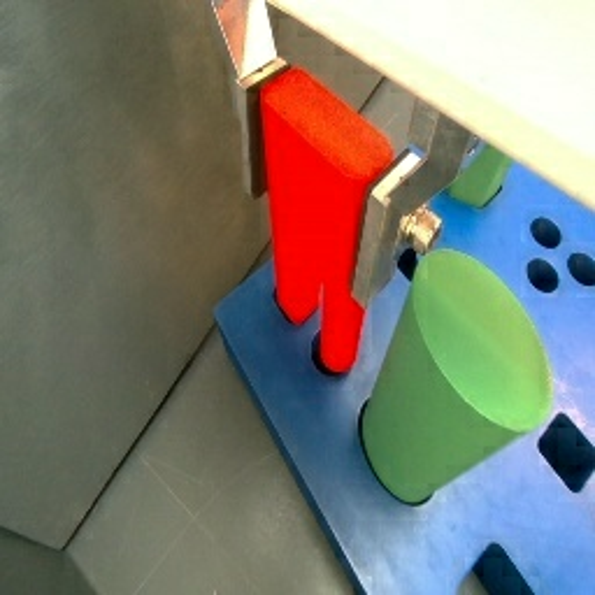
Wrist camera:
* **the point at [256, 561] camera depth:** 209 millimeters
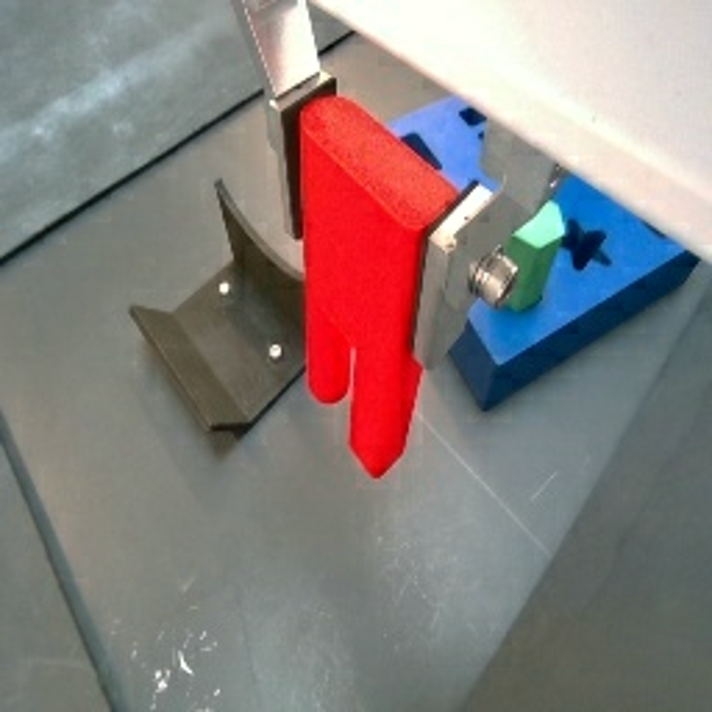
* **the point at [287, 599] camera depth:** 288 millimeters
